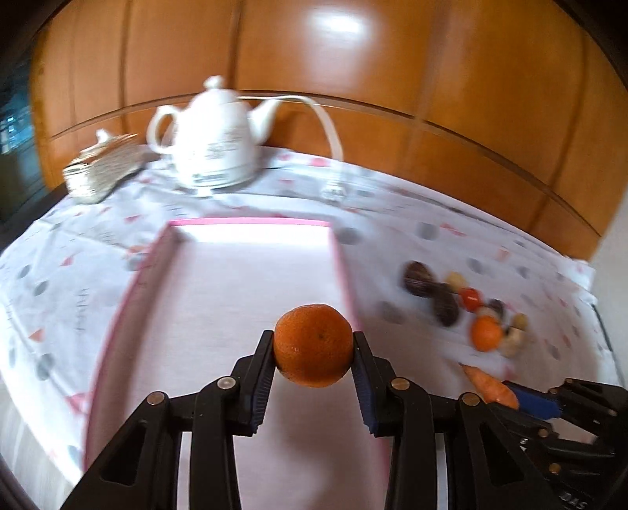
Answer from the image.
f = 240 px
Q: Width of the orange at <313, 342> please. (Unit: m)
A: 0.035
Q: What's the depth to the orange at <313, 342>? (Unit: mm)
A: 99
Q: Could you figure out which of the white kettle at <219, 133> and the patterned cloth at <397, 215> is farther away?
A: patterned cloth
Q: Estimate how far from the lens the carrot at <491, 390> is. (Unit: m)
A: 0.121
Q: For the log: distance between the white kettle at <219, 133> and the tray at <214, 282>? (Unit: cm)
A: 23.0
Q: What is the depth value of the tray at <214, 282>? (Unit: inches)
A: 8.7
